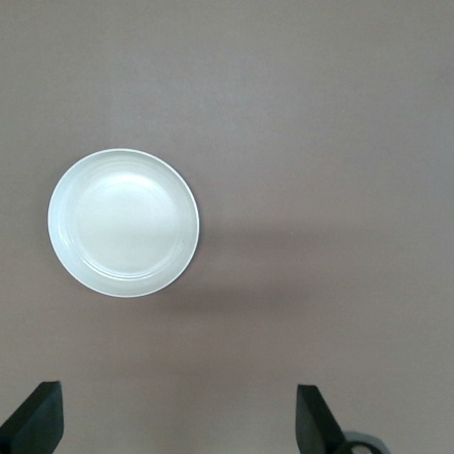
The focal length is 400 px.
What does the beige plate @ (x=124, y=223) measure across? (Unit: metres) 0.200 metres.
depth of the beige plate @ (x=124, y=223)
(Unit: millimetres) 542 millimetres.
